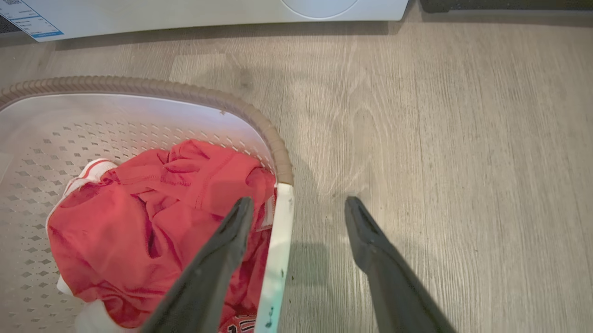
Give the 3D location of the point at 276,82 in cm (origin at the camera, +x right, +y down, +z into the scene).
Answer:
(-2.8, -12.1, 33.8)

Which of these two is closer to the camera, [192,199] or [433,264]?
[192,199]

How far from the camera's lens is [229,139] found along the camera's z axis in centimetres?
19.9

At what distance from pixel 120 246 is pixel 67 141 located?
0.13m

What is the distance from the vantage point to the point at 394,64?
325 mm

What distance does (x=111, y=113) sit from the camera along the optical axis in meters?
0.21

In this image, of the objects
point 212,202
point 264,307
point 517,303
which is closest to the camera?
point 264,307

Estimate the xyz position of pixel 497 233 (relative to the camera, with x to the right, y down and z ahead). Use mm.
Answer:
(229, 79, 251)

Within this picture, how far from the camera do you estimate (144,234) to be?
21.7 cm

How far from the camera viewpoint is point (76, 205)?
24.1 centimetres

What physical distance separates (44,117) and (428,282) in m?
0.43

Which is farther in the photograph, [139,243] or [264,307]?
[139,243]

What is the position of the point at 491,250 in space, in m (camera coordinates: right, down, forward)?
(0.220, 0.097, 0.248)

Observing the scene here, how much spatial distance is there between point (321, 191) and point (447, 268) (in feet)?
0.54

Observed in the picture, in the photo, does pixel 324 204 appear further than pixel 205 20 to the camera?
No

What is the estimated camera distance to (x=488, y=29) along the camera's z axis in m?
0.33

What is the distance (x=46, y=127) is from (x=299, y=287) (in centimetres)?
31.4

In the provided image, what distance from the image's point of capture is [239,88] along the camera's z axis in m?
0.34

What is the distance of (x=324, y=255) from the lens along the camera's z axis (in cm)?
27.0

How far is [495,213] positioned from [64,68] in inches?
28.37

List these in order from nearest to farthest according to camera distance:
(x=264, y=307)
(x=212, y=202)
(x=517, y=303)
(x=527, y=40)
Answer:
(x=264, y=307)
(x=212, y=202)
(x=517, y=303)
(x=527, y=40)

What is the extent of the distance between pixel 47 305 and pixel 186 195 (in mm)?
197

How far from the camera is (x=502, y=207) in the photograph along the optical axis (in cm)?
25.8
